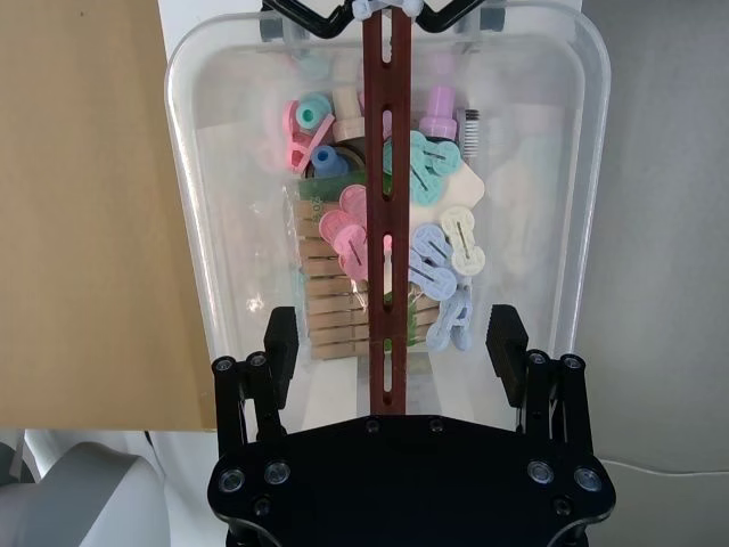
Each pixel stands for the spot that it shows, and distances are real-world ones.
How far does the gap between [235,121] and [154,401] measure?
0.325 metres

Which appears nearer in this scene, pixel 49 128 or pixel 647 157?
pixel 49 128

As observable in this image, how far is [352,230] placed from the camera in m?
0.306

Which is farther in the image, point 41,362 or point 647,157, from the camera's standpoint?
point 647,157

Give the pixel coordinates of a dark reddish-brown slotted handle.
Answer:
(386,195)

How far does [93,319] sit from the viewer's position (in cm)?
44.6

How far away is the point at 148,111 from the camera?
0.374m

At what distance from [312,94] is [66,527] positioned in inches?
18.69

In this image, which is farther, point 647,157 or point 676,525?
point 676,525

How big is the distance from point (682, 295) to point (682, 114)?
1.417 ft

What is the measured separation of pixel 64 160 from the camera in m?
0.388

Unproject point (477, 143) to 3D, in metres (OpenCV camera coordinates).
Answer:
(0.087, -0.099, 0.337)

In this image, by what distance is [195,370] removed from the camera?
18.37 inches

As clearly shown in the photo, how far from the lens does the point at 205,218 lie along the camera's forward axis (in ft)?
0.715

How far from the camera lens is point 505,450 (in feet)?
0.374

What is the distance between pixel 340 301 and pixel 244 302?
7.8 cm

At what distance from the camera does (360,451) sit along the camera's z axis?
11.4 centimetres

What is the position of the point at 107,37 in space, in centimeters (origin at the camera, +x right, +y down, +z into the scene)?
(-20.4, -19.0, 35.5)
